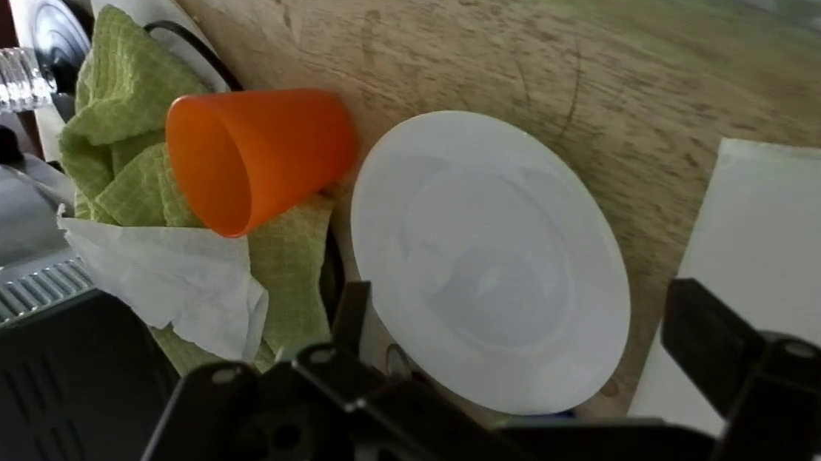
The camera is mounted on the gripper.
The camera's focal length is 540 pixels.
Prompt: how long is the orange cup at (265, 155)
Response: It measures roughly 4.1 in.

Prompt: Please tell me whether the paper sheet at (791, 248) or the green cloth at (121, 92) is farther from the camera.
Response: The green cloth is farther.

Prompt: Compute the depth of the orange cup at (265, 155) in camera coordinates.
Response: Roughly 10.4 in from the viewpoint.

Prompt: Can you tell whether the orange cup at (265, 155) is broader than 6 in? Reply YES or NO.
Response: NO

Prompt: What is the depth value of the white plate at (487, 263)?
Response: Close to 11.3 in.

